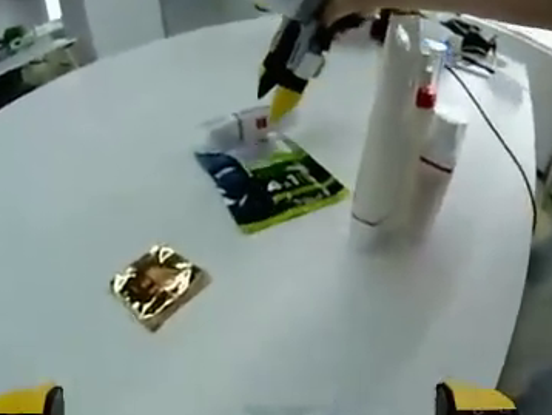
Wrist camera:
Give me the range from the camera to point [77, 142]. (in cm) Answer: It's roughly 43.4 cm from the lens.
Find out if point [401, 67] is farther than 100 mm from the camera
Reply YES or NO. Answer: YES.
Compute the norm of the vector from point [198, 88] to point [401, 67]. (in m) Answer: roughly 0.469 m
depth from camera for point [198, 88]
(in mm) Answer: That's 563 mm.
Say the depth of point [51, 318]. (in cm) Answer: Maybe 21.1 cm.
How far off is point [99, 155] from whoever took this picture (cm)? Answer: 39.8 cm from the camera.
